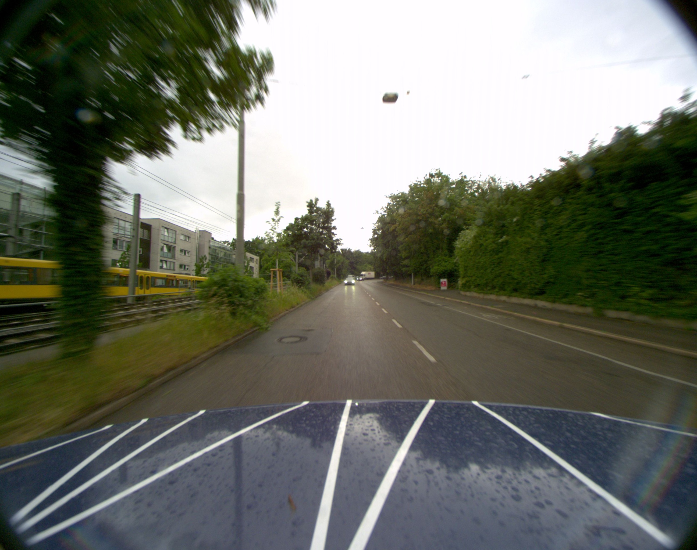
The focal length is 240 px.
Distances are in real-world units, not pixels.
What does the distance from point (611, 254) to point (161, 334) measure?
513 inches

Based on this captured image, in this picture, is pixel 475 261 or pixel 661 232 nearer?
pixel 661 232

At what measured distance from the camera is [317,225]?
22058 millimetres

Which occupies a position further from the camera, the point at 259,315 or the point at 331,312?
the point at 331,312

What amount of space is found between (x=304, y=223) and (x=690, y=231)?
20483 millimetres

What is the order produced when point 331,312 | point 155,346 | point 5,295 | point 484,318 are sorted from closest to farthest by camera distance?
point 155,346 → point 484,318 → point 331,312 → point 5,295

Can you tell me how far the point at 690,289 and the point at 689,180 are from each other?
2991mm

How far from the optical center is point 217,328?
631 centimetres

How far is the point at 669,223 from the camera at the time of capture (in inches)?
252

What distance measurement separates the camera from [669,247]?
644 centimetres

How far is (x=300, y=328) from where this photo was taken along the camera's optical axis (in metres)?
8.07

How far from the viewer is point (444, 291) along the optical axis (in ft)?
73.9

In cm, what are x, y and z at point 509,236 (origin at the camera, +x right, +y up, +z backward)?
(878, 225, -1347)

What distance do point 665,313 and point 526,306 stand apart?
529 centimetres

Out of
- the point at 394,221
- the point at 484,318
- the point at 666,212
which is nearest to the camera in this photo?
the point at 666,212

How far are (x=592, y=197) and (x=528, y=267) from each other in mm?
3523

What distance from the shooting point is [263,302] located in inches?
376

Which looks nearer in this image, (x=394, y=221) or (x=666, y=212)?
(x=666, y=212)

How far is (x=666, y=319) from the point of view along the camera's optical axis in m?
6.40

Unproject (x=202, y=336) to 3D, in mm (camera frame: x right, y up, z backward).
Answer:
(-3260, -1291, -5412)

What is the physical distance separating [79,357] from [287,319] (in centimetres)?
666

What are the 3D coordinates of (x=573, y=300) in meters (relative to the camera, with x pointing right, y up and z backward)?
(8.35, -0.84, -9.14)

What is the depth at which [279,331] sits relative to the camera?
7.70 meters
